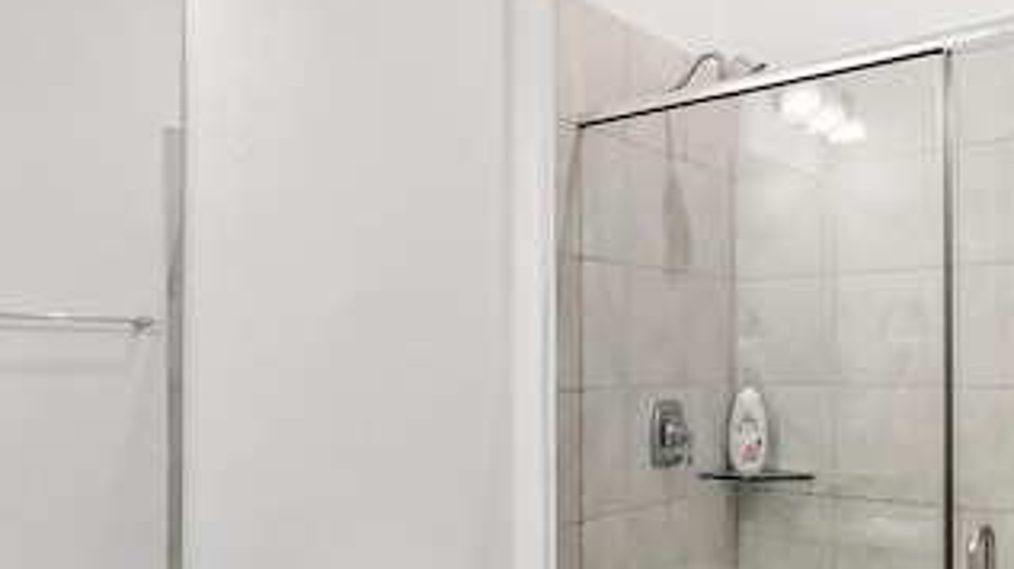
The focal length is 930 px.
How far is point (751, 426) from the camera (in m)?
2.049
